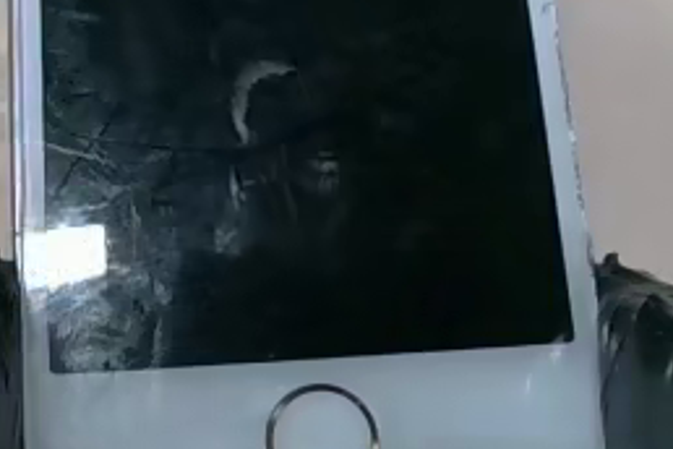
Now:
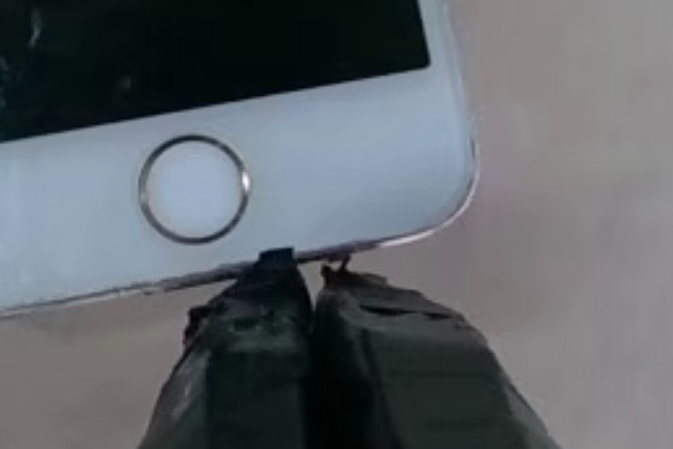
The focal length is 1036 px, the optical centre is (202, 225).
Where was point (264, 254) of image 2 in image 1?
out of view
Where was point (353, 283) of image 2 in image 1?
on the gripper
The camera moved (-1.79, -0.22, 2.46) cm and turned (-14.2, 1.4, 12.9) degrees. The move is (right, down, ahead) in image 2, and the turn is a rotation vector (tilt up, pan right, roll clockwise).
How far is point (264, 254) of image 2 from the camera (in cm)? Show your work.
Same point in image 1: out of view, so can't triangulate
Depth ≈ 10.6 cm
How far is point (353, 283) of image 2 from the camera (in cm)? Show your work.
Same point in image 1: it moves with the camera, so can't triangulate
Depth ≈ 9.2 cm
